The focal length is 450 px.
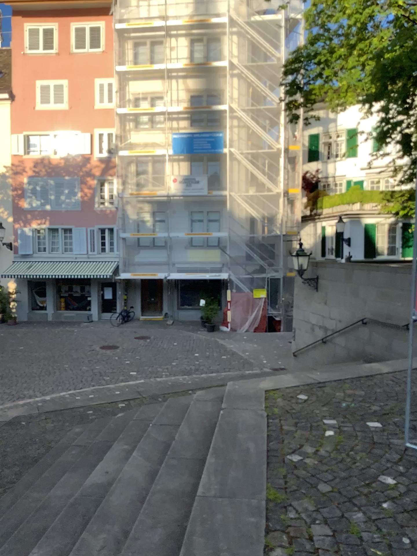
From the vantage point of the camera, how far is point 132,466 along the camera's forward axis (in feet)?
10.8

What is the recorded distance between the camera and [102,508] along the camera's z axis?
9.07ft

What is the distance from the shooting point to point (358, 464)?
2.73 metres

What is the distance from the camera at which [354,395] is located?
395 centimetres

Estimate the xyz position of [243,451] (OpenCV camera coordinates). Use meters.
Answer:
(0.22, 1.12, 2.83)

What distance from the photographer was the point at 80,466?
152 inches

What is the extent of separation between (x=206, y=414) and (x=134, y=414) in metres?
1.28

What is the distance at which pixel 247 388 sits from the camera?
4.24 metres

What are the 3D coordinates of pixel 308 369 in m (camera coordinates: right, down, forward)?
(1.08, 1.04, 4.86)

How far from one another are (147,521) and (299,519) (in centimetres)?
78

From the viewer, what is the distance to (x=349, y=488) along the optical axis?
8.10 ft

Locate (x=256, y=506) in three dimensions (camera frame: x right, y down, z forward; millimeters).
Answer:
(238, 1145, 2219)

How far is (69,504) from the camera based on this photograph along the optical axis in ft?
10.2

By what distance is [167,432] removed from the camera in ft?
12.3
